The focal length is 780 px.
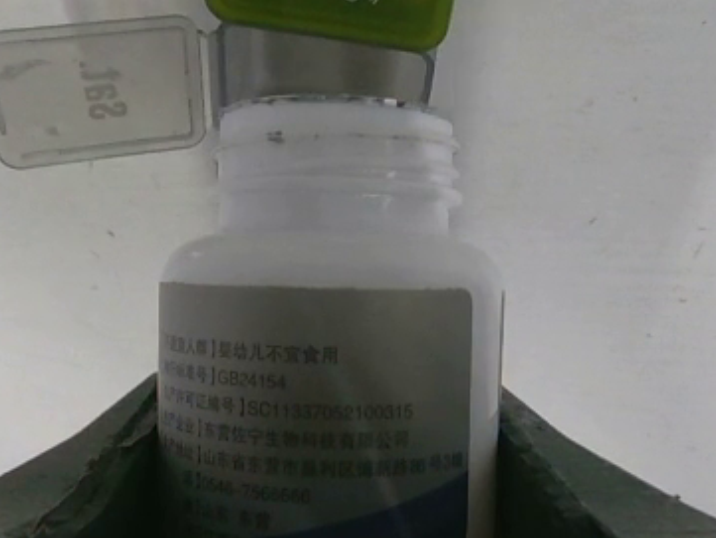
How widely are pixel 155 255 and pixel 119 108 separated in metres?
0.079

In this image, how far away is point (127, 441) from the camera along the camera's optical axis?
0.101 meters

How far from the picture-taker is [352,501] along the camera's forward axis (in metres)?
0.094

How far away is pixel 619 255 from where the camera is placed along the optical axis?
0.607ft

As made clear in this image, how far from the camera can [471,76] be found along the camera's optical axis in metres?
0.157

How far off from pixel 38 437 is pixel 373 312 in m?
0.262

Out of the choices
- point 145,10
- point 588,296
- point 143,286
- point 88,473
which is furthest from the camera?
point 143,286

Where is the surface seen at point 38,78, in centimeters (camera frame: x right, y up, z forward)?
(-5.4, 3.2, 13.1)

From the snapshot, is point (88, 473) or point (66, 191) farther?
point (66, 191)

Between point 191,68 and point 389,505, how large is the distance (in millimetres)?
86

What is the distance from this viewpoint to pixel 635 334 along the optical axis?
0.204 meters

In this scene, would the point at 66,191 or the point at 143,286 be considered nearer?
the point at 66,191

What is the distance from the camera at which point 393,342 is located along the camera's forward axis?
0.311ft

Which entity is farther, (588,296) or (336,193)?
(588,296)

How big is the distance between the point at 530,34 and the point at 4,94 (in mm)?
95

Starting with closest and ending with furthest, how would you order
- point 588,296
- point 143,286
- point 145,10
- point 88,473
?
1. point 88,473
2. point 145,10
3. point 588,296
4. point 143,286

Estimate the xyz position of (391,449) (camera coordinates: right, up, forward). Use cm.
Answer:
(0.4, -2.2, 9.5)

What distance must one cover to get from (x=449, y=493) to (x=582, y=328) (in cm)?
11.8

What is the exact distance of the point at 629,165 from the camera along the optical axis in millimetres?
166

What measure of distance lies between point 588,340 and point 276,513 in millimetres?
136

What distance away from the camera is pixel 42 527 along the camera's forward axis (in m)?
0.073

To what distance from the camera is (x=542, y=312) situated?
0.668ft

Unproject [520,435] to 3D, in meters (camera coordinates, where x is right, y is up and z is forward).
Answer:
(0.022, -0.022, 0.104)
